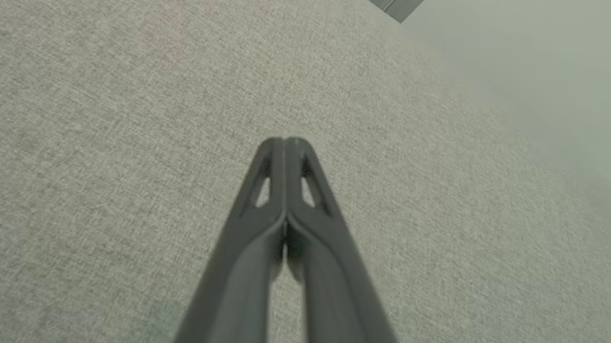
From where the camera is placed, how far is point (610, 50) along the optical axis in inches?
28.33

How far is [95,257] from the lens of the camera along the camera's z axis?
0.485 feet

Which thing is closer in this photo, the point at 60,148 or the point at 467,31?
the point at 60,148

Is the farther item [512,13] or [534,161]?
[512,13]

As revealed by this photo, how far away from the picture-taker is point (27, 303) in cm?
13.1

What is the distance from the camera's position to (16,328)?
127 millimetres

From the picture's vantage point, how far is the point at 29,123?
0.155 m

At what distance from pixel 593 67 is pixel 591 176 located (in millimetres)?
372

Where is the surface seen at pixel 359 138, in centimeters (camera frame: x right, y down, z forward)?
(3.2, -2.0, 26.1)

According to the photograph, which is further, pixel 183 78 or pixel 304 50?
pixel 304 50

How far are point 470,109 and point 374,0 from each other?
0.417 meters

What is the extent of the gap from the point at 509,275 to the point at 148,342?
215 mm

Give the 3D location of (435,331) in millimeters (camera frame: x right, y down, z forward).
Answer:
(62, 76, 219)

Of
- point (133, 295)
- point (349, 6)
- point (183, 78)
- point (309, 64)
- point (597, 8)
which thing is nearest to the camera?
point (133, 295)

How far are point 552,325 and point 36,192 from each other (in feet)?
0.936

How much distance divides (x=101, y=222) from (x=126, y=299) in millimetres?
29

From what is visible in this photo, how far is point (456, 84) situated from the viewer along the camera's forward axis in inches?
15.78

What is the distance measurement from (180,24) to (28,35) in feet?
0.253

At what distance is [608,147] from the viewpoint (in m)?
0.854

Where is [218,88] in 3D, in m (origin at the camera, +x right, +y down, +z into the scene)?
(-0.044, -0.043, 0.217)

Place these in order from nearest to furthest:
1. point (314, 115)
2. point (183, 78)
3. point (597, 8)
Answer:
1. point (183, 78)
2. point (314, 115)
3. point (597, 8)

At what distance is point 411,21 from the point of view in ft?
2.429

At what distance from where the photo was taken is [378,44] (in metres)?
0.351
